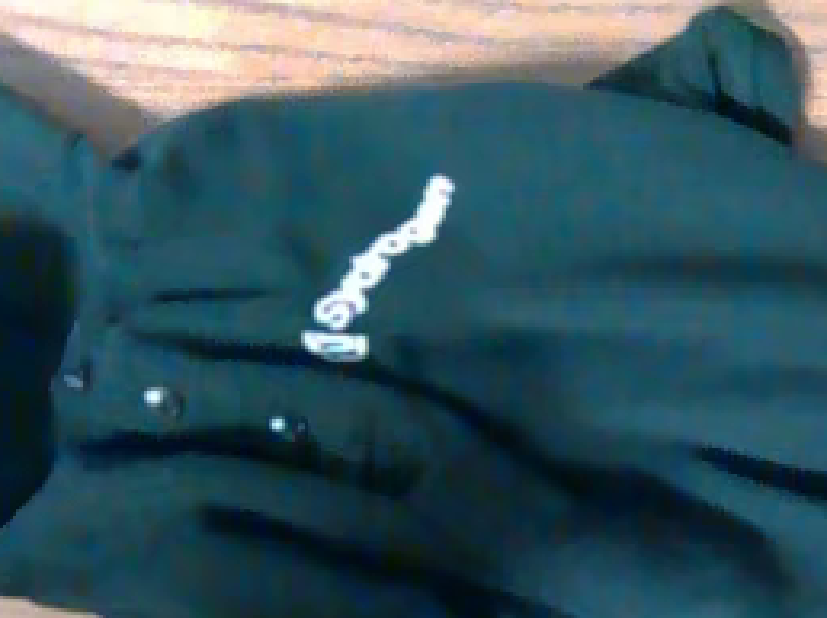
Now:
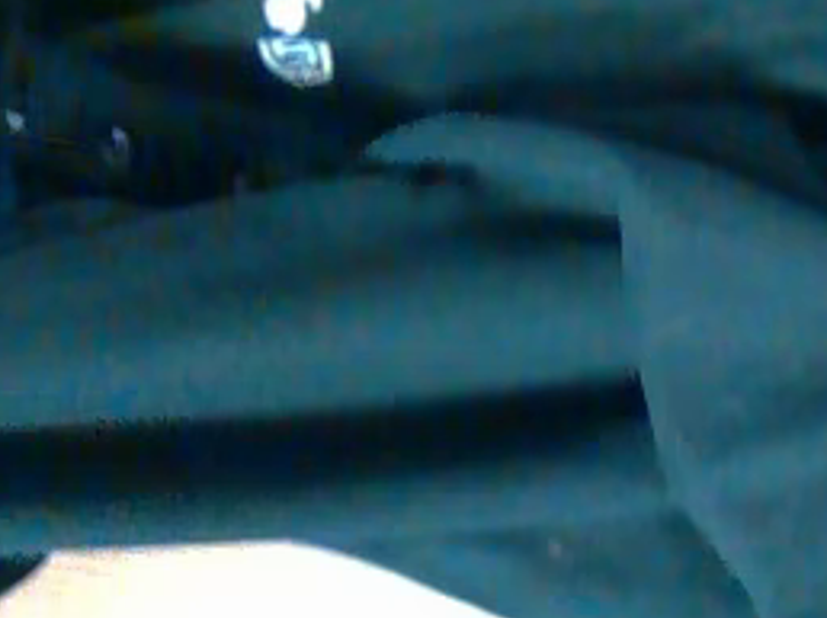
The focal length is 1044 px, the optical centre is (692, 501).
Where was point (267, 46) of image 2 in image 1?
[312, 337]
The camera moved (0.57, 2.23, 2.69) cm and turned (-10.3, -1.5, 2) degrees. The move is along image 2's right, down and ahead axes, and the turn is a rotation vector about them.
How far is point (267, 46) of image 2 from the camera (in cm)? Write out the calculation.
Match in image 1: (312, 337)
Lens distortion: small
Corrected for the turn = (312, 337) rotated by (10.3, 1.5, -2) degrees = (318, 153)
Shift in y = 153 - 46 = 107 px
Pixels from centre = 153 - 501 = -348 px
Depth = (focal length * move down - pixels from centre * move ahead) / shift = (1044 * 2.23 - (-348) * 2.69) / 107 = (2328.12 - (-936.12)) / 107 = 3264.24 / 107 = 30.5 cm
